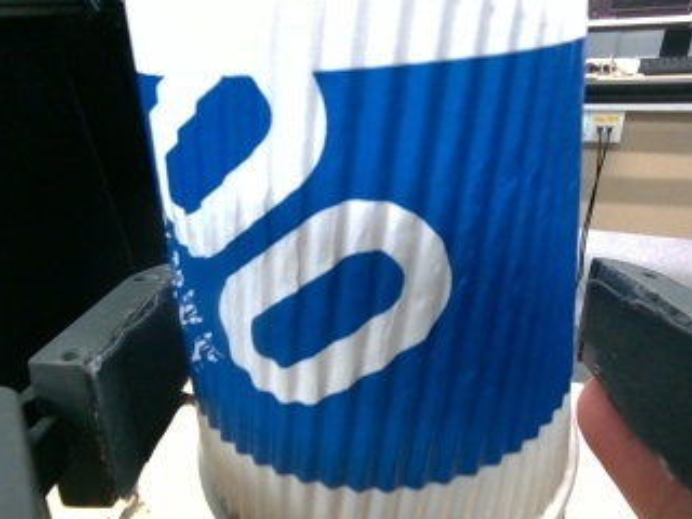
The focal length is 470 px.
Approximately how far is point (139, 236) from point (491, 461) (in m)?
1.437

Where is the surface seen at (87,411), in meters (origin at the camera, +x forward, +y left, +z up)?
(0.066, 0.037, -0.022)

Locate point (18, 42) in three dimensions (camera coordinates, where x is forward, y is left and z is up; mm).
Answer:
(983, 688, 457)

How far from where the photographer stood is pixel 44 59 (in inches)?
40.82

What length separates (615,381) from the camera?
8.3 centimetres

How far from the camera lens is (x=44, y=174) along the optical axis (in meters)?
1.085

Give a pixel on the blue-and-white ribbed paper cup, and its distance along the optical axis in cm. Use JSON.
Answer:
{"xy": [357, 269], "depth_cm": 5.2}

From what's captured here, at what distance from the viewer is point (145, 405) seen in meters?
0.077

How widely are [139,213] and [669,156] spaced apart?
1.450m

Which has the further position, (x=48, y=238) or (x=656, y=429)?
(x=48, y=238)

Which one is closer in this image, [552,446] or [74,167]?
[552,446]

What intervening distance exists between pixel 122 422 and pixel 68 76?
1.274 m

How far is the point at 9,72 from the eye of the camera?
38.65 inches

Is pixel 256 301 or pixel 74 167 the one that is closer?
pixel 256 301

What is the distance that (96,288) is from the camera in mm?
1256

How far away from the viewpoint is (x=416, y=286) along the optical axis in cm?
5.2

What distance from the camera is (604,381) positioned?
0.086 m
